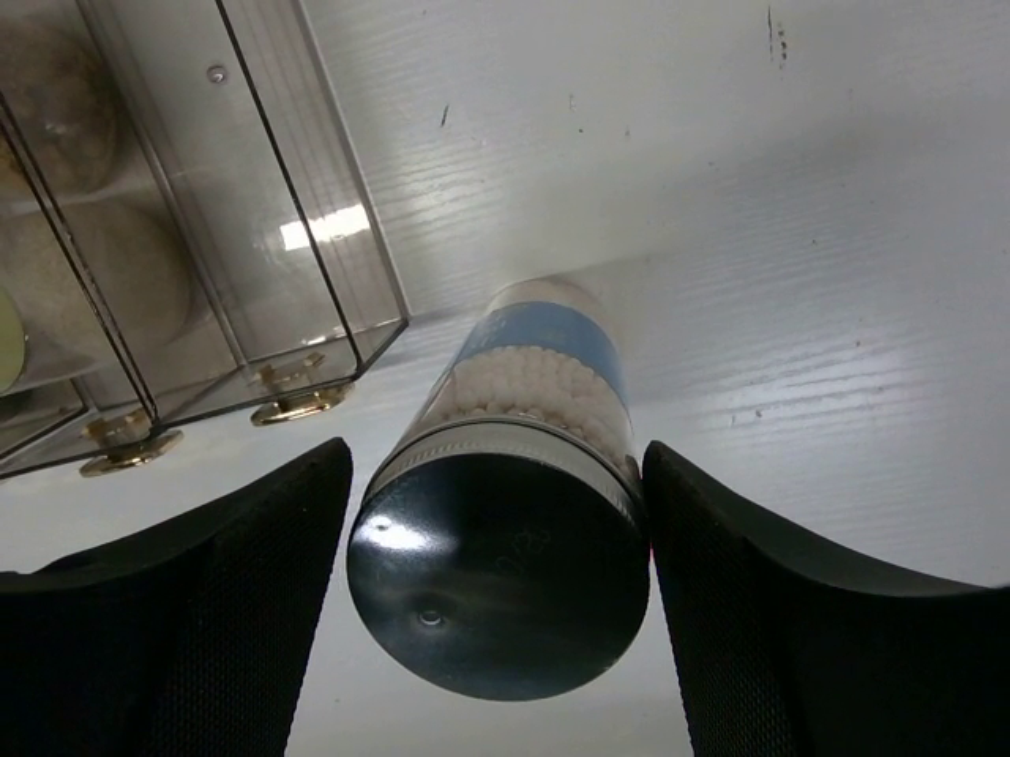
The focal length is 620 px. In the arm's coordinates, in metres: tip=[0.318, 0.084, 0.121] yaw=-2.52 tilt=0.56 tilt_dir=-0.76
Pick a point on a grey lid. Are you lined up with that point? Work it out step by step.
Grey lid: at (499, 552)
Where the gripper would land: (494, 453)
Gap right in the picture ≈ 0.007 m
Gap up in the picture ≈ -0.002 m
Picture right, in the arm's axes = (cos(yaw), sin(yaw)) = (cos(-2.52), sin(-2.52)) = (-0.813, -0.582)
Picture up, in the arm's axes = (-sin(yaw), cos(yaw)) = (0.582, -0.813)
Move = gap right * picture right + gap up * picture up = 0.007 * (-0.813, -0.582) + (-0.002) * (0.582, -0.813) = (-0.007, -0.002) m
New position = tip + move = (0.318, 0.084) + (-0.007, -0.002) = (0.311, 0.082) m
Distance to move = sqrt((-0.007)^2 + (-0.002)^2) = 0.007 m
Lined up (within 0.02 m)? 0.007 < 0.02, so yes
